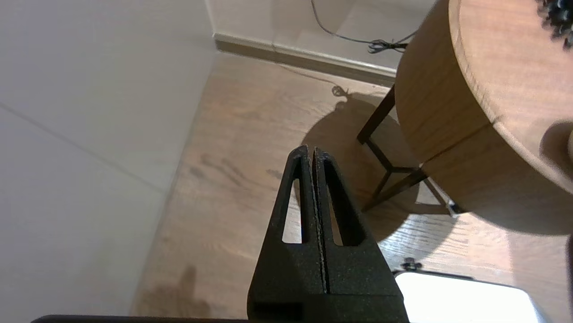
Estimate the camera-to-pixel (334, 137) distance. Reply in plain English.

Pixel (334, 137) is at a depth of 89.4 cm.

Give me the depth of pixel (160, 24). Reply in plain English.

Pixel (160, 24) has a depth from the camera of 58.5 cm.

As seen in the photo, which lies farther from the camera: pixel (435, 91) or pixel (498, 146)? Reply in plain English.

Of the pair pixel (435, 91) and pixel (498, 146), the one farther out is pixel (435, 91).

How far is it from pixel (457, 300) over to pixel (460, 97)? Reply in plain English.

In the real scene, pixel (457, 300) and pixel (460, 97) are separated by 43.0 cm, point to point.

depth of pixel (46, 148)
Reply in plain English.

Relative to the camera, pixel (46, 148) sits at a depth of 38.1 cm.

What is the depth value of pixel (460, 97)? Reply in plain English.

Pixel (460, 97) sits 30.5 cm from the camera.

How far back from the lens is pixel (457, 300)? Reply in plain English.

Pixel (457, 300) lies at roughly 54.6 cm from the camera.

